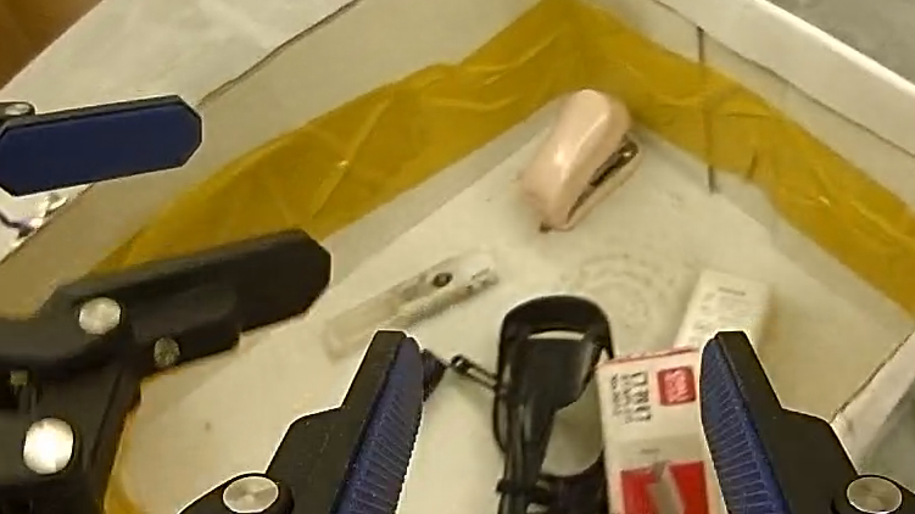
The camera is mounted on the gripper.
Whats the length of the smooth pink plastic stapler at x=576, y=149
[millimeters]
64 millimeters, roughly.
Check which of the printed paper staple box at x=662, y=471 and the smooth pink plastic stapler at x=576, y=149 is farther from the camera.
The smooth pink plastic stapler lies farther out.
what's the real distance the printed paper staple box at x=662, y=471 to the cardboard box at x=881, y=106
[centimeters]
It comes to 13.1 centimeters.
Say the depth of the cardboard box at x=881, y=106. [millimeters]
196 millimeters.
